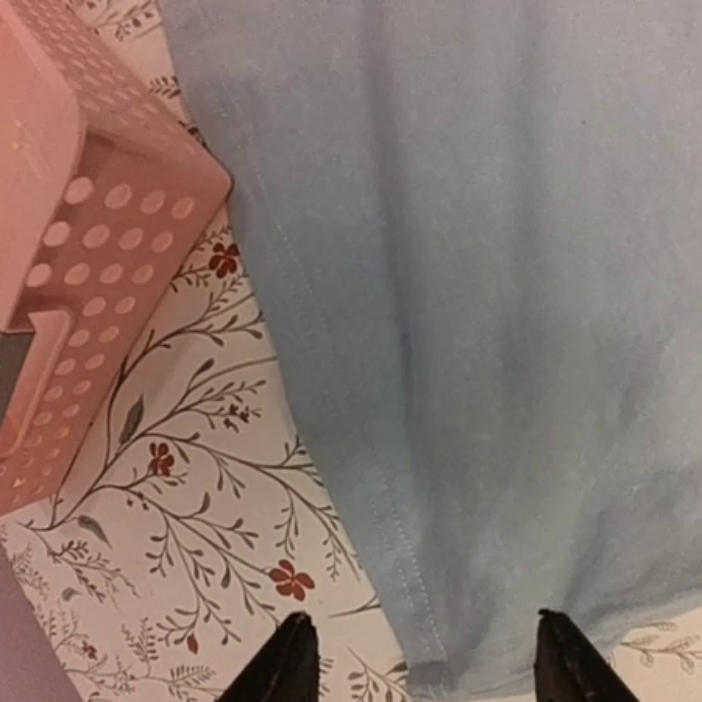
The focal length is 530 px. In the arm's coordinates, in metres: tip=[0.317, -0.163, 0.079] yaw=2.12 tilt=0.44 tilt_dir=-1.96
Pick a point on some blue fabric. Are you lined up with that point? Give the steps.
Blue fabric: pixel (588, 256)
Spot straight below the gripper: (491, 506)
Error right in the picture ≈ 0.030 m
Error up in the picture ≈ 0.079 m
Picture right, in the arm's axes = (cos(yaw), sin(yaw)) = (cos(2.12), sin(2.12)) = (-0.522, 0.853)
Picture up, in the arm's axes = (-sin(yaw), cos(yaw)) = (-0.853, -0.522)
Move = error right * picture right + error up * picture up = 0.030 * (-0.522, 0.853) + 0.079 * (-0.853, -0.522) = (-0.083, -0.016) m
New position = tip + move = (0.317, -0.163) + (-0.083, -0.016) = (0.234, -0.179) m
Length of the move = sqrt((-0.083)^2 + (-0.016)^2) = 0.085 m
Lined up (within 0.02 m)? 0.085 >= 0.02, so no
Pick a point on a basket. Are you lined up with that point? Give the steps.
Basket: pixel (75, 195)
Spot straight below the gripper: (491, 506)
Error right in the picture ≈ -0.096 m
Error up in the picture ≈ 0.096 m
Picture right, in the arm's axes = (cos(yaw), sin(yaw)) = (cos(2.12), sin(2.12)) = (-0.522, 0.853)
Picture up, in the arm's axes = (-sin(yaw), cos(yaw)) = (-0.853, -0.522)
Move = error right * picture right + error up * picture up = -0.096 * (-0.522, 0.853) + 0.096 * (-0.853, -0.522) = (-0.032, -0.132) m
New position = tip + move = (0.317, -0.163) + (-0.032, -0.132) = (0.285, -0.295) m
Length of the move = sqrt((-0.032)^2 + (-0.132)^2) = 0.136 m
Lined up (within 0.02 m)? 0.136 >= 0.02, so no
